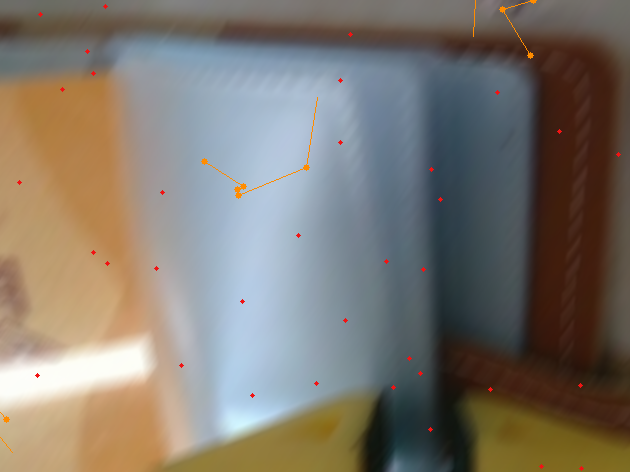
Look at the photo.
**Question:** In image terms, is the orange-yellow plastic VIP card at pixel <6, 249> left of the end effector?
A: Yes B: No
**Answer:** A

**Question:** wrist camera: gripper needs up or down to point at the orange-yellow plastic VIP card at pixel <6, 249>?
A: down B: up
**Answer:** B

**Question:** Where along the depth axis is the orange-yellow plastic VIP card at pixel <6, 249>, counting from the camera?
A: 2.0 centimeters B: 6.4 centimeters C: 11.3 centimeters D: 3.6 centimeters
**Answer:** C

